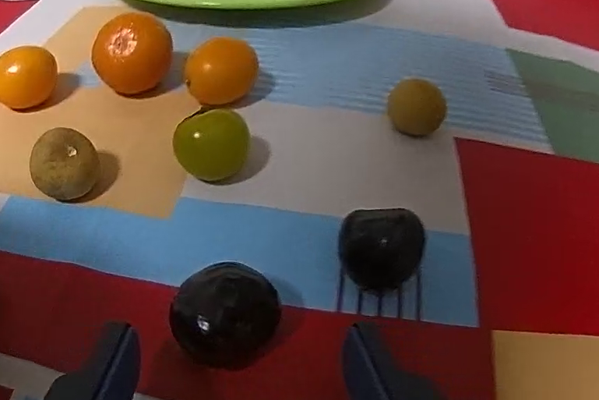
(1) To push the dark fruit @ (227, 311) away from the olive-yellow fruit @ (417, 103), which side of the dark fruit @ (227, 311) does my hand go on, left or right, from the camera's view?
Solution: right
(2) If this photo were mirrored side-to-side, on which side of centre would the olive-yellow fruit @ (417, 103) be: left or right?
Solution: left
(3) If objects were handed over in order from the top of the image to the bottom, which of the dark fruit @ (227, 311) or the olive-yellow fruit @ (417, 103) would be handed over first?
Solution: the olive-yellow fruit
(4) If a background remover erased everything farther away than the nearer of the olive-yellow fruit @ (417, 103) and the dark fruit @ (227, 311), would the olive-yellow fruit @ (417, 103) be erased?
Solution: yes
